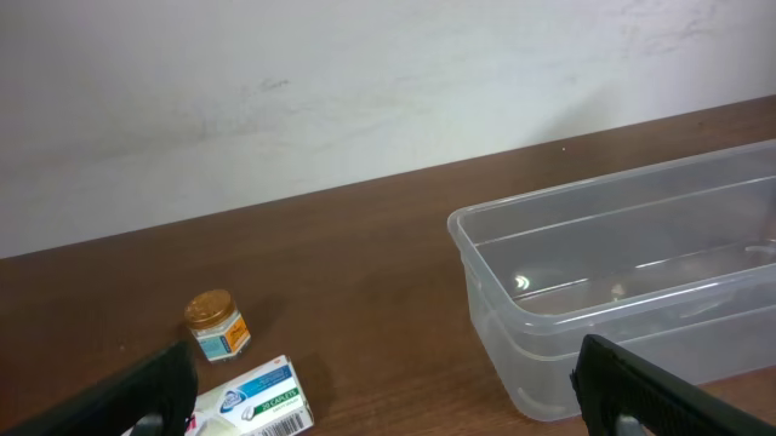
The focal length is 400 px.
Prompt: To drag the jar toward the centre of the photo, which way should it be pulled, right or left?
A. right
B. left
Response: A

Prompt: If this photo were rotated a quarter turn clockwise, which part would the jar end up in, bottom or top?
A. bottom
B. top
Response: B

